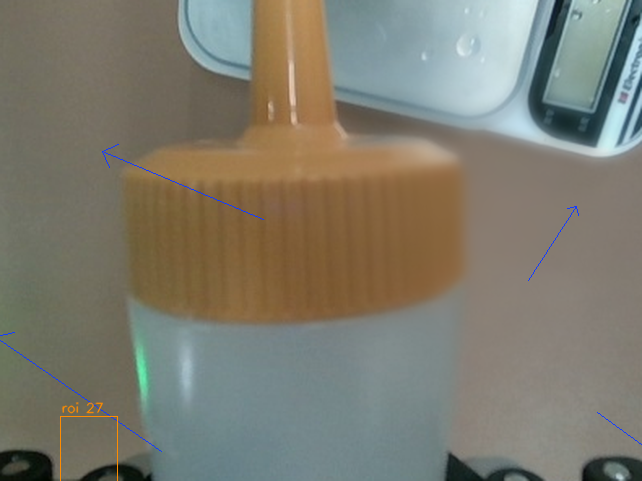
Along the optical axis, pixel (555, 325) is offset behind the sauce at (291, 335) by 9.3 inches.
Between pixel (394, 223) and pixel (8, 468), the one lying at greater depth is pixel (8, 468).
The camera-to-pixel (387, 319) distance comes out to 3.2 inches.
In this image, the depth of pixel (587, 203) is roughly 11.1 inches.
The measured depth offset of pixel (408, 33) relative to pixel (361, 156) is 6.1 inches.
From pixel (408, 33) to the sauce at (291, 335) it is 7.3 inches.
